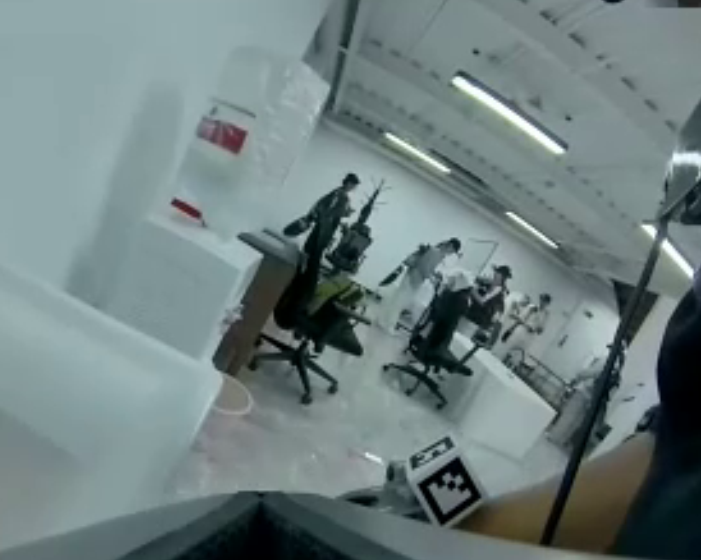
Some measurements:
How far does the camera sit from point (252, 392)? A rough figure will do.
around 2.13 meters

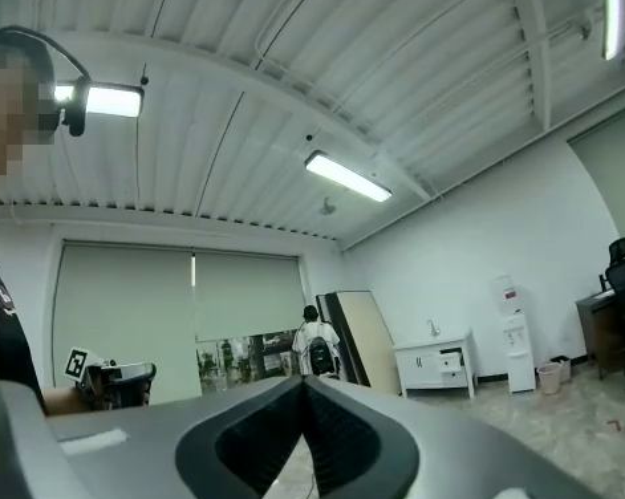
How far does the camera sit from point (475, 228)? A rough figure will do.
around 2.42 meters

